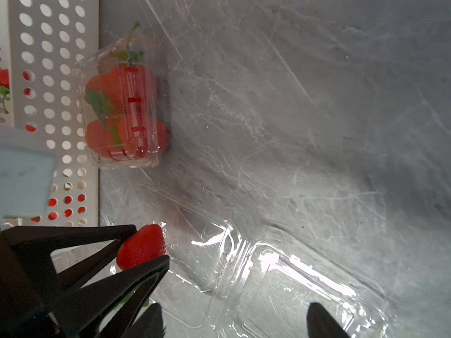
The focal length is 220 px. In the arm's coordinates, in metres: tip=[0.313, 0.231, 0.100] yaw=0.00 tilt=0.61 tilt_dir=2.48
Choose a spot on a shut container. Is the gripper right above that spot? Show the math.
Shut container: pixel (122, 115)
Spot straight below the gripper: (291, 249)
Gap right in the image: about -0.137 m
Gap up in the image: about 0.101 m
Image right, in the arm's axes = (cos(yaw), sin(yaw)) = (cos(0.00), sin(0.00)) = (1.000, 0.000)
Image up, in the arm's axes = (-sin(yaw), cos(yaw)) = (0.000, 1.000)
Move = gap right * image right + gap up * image up = -0.137 * (1.000, 0.000) + 0.101 * (0.000, 1.000) = (-0.137, 0.101) m
Goal = tip + move = (0.313, 0.231) + (-0.137, 0.101) = (0.176, 0.332) m
Distance to move = sqrt((-0.137)^2 + 0.101^2) = 0.170 m
Lined up (within 0.02 m)? 0.170 >= 0.02, so no
